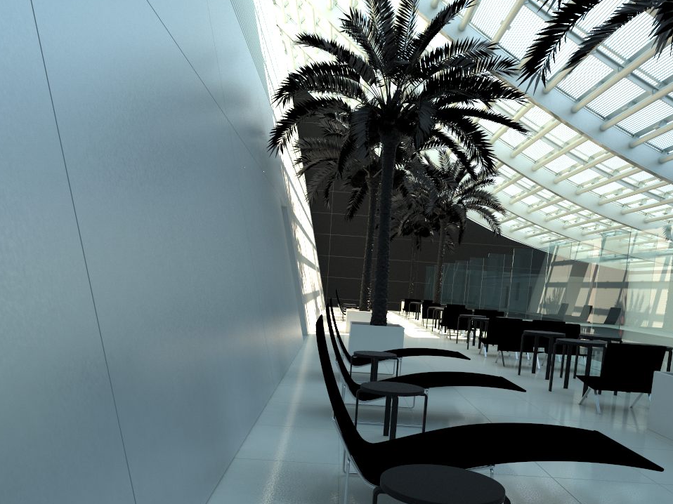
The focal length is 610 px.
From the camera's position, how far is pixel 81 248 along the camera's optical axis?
250 cm

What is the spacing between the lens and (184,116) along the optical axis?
16.7 feet

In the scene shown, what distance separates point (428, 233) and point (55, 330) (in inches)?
1242

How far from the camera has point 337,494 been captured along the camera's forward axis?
12.5 ft

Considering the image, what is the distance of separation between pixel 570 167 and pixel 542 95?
570 cm

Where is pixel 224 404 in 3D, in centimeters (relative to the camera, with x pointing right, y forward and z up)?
(-85, 450, -114)

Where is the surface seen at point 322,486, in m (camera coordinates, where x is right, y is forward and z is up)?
(-0.10, 3.93, -1.57)

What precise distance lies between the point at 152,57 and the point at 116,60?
891 mm

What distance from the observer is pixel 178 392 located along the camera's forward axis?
134 inches

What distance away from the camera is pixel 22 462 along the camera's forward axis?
1722mm

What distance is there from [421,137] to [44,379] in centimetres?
887

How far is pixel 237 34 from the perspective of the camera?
34.8 ft

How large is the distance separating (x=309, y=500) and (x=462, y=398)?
14.7 ft

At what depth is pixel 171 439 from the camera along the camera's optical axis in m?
3.11

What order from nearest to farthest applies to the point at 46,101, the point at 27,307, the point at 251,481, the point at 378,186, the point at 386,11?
the point at 27,307, the point at 46,101, the point at 251,481, the point at 386,11, the point at 378,186

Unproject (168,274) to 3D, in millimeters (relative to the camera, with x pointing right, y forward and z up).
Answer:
(-1002, 3704, -138)

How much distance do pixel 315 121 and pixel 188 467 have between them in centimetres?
3475

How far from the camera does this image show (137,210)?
335cm

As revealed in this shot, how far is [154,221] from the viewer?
143 inches

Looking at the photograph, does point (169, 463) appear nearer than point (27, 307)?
No

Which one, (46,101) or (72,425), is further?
(46,101)

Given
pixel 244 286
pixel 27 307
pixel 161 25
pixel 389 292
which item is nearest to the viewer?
pixel 27 307

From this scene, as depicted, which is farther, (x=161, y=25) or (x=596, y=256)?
(x=596, y=256)
